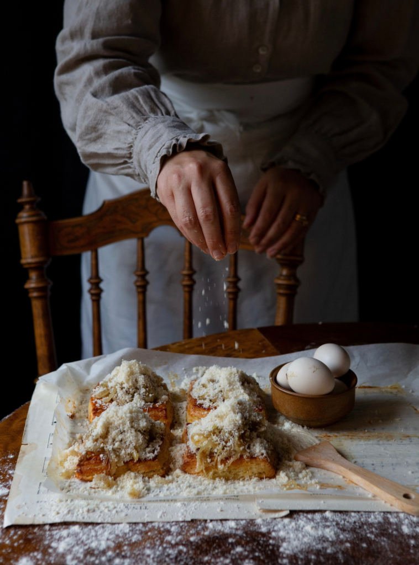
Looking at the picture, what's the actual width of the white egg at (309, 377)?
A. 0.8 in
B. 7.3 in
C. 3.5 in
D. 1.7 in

D

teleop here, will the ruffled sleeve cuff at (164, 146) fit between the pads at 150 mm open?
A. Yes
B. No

A

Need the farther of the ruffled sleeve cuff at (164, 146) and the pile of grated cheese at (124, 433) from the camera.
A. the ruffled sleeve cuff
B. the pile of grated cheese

A

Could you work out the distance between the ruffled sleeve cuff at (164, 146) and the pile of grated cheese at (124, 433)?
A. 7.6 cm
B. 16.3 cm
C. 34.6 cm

C

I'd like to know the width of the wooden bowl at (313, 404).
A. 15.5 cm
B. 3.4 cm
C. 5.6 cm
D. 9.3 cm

D

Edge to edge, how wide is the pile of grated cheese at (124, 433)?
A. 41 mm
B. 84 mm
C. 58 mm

B

